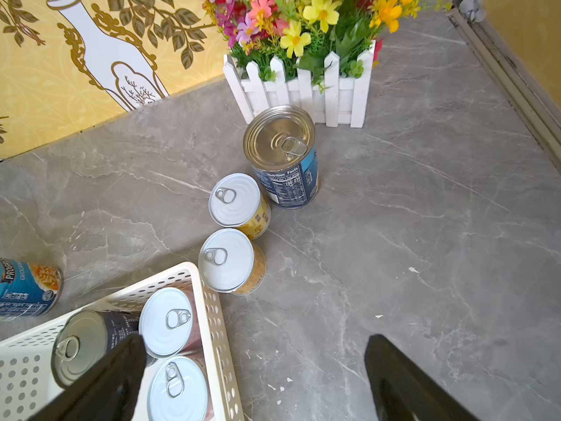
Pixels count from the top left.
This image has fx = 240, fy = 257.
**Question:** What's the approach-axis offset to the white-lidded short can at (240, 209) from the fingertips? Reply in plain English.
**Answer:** 23 cm ahead.

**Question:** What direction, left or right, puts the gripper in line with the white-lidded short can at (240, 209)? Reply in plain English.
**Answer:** For the white-lidded short can at (240, 209), it's left.

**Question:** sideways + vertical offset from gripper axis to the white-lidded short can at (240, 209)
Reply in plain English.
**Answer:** You'd move 1 cm left and 5 cm down.

